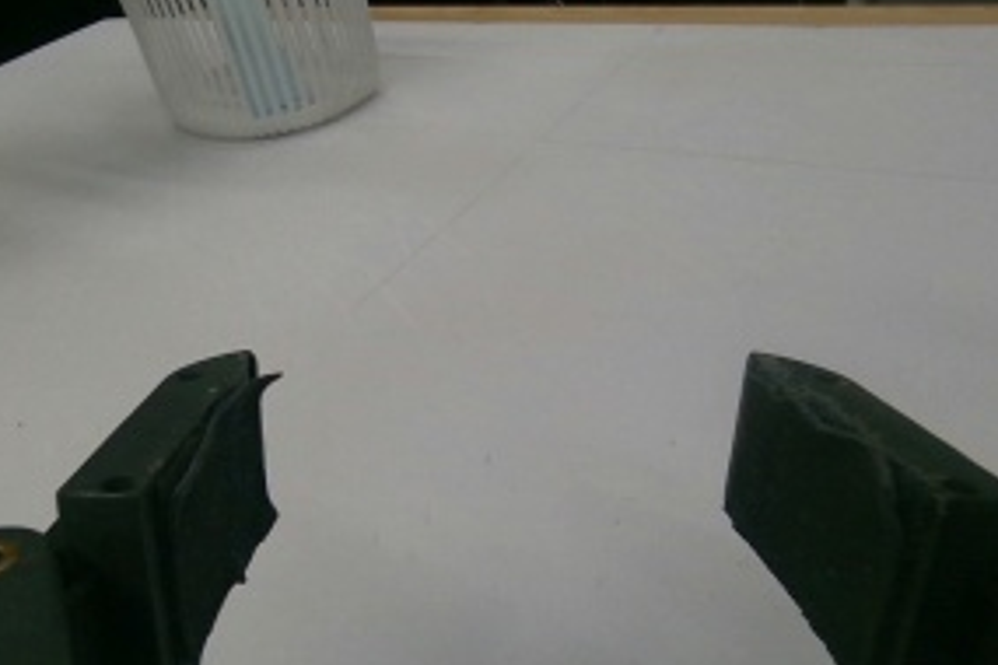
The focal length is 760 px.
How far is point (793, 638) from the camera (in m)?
0.147
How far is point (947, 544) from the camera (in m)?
0.070
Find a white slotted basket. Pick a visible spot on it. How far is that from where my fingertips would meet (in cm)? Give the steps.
Where the fingertips would meet: pixel (496, 429), depth ≈ 11.2 cm
White slotted basket: pixel (253, 36), depth ≈ 34.9 cm
Ahead = object depth - fingertip depth = 34.9 - 11.2 = 23.7 cm
Right of the fingertips ≈ -9.3 cm
Down from the fingertips ≈ -16.7 cm
Distance = √(ahead² + right² + down²) = √(23.7² + (-9.3)² + (-16.7)²) = 30.4 cm
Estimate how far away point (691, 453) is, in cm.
18.6
